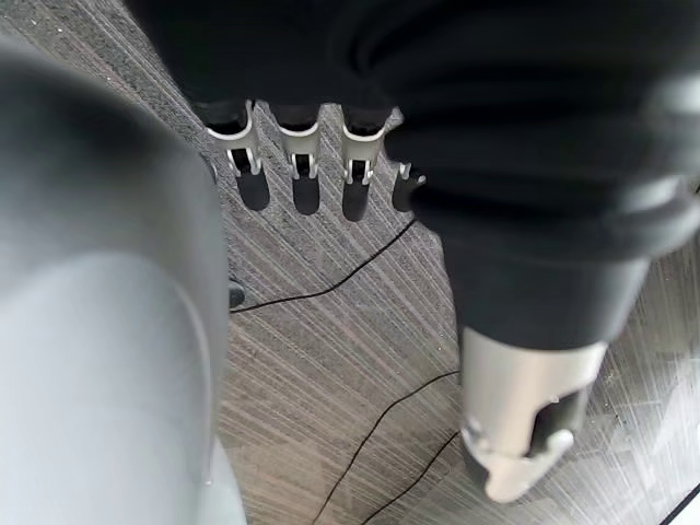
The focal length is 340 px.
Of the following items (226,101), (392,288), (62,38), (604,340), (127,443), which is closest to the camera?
(604,340)

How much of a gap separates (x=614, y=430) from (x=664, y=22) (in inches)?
81.76

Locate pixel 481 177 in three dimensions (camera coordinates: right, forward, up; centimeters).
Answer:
(2.1, 5.6, 1.7)

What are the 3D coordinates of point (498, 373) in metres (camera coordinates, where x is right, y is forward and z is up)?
(0.026, 0.063, -0.017)

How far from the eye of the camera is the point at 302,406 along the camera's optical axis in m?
0.847

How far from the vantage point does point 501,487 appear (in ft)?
0.271

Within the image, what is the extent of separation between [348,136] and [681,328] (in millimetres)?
1981

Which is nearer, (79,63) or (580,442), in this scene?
(79,63)

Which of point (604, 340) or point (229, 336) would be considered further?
point (229, 336)

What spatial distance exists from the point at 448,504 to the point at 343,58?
155.4cm

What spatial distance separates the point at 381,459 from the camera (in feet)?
3.416

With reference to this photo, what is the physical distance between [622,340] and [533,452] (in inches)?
64.27

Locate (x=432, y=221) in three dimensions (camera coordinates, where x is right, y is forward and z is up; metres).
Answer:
(0.015, 0.065, 0.011)

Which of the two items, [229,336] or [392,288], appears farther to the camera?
[392,288]

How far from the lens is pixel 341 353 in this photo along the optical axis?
833 mm

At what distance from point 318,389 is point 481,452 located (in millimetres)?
820

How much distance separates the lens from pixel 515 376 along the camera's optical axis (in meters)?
0.061

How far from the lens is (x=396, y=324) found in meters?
0.868

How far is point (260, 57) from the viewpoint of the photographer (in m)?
0.074

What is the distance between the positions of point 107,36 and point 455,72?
622 mm

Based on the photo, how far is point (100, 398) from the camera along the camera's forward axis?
152 mm

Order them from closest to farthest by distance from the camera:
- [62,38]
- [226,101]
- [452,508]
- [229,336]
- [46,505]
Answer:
[226,101] < [46,505] < [62,38] < [229,336] < [452,508]

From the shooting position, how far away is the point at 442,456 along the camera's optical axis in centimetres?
115.9
